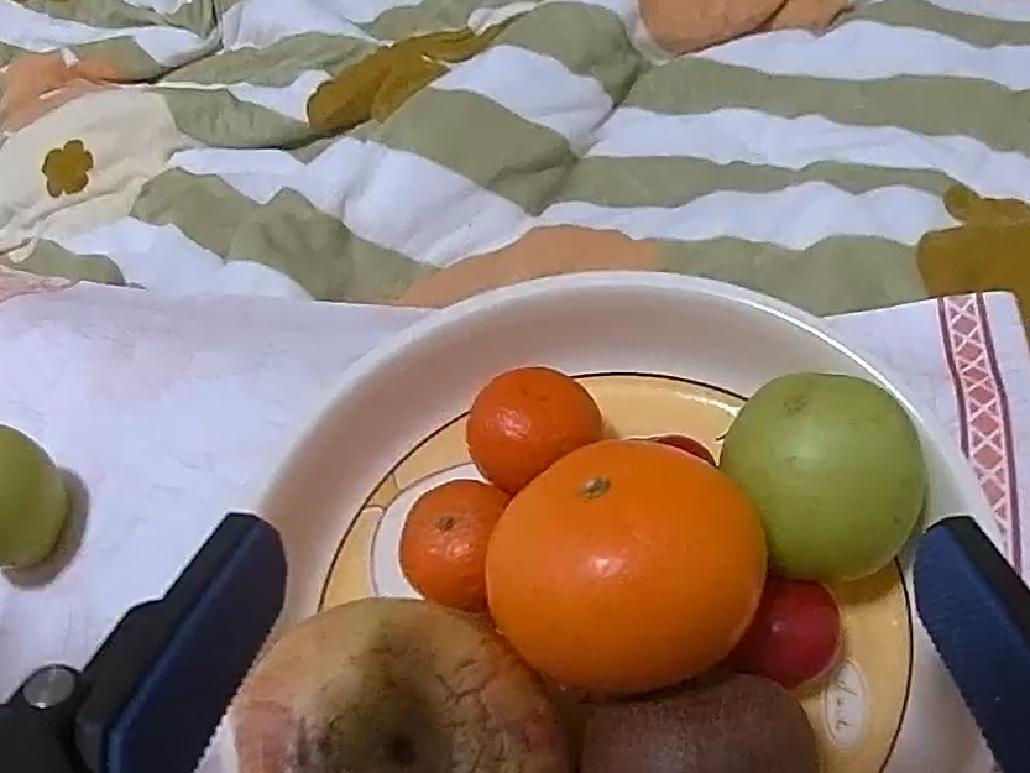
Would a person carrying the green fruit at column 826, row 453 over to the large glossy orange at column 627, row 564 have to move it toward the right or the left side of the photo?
left
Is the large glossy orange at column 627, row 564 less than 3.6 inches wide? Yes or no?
yes
